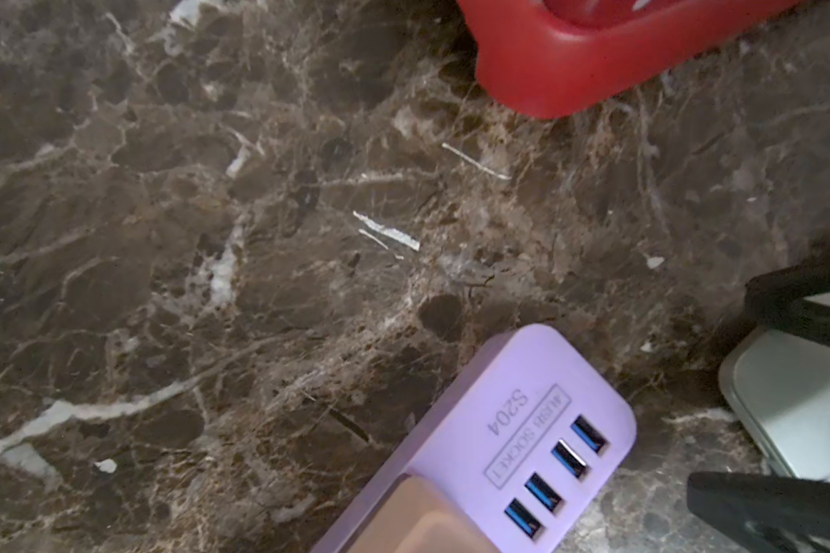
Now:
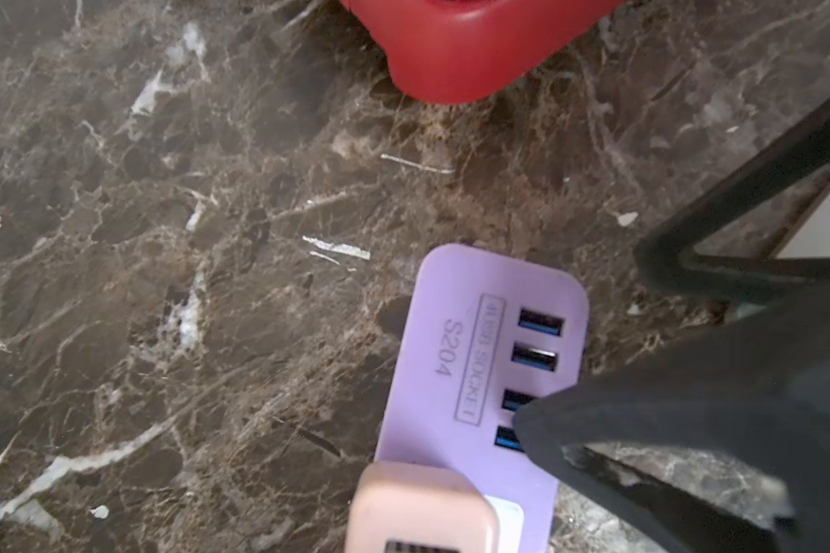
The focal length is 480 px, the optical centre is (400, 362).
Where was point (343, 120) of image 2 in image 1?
[408, 96]
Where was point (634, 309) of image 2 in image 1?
[647, 346]
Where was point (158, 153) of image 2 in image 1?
[199, 78]
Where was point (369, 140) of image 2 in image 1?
[432, 125]
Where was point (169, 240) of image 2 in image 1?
[205, 183]
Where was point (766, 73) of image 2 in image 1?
[786, 154]
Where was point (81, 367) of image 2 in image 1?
[92, 305]
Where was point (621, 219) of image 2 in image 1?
[650, 261]
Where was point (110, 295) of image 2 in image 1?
[132, 231]
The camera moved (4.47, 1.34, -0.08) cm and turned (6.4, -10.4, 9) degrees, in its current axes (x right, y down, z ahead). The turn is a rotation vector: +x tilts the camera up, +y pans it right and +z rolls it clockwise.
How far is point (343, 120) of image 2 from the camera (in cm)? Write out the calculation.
In image 1: (408, 96)
Lens distortion: small, but non-square pixels can throw off triangulation
Depth by eye ~ 18.4 cm
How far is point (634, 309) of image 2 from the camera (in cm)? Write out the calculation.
In image 1: (647, 346)
Lens distortion: small
Without the rotation = (647, 346) rotated by (-6.4, 10.4, -9) degrees = (767, 350)
Disparity in x = 767 - 634 = 133 px
Pixels from centre = 767 - 400 = 367 px
Depth = (focal length * move right - pixels from centre * move ahead) / disparity = (480 * 4.47 - 367 * (-0.08)) / 133 = (2145.6 - (-29.36)) / 133 = 2174.96 / 133 = 16.4 cm
